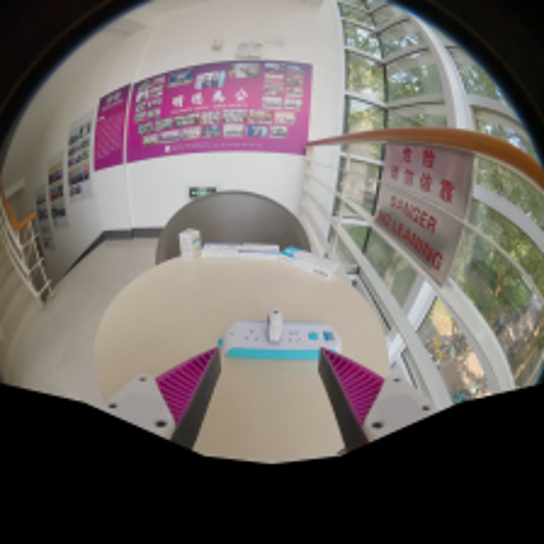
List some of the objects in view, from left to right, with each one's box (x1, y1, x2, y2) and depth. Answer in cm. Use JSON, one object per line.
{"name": "gray chair", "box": [155, 192, 311, 265], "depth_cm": 116.6}
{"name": "small white box", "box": [180, 228, 202, 260], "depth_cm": 54.8}
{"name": "green exit sign", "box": [189, 187, 216, 199], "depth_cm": 223.5}
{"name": "small white box", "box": [202, 243, 240, 257], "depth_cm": 59.8}
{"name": "white power strip", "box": [223, 321, 342, 359], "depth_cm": 32.1}
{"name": "small white box", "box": [240, 243, 279, 260], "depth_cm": 60.3}
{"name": "white plug adapter", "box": [267, 308, 284, 345], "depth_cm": 30.2}
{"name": "small white box", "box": [279, 245, 338, 279], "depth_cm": 55.5}

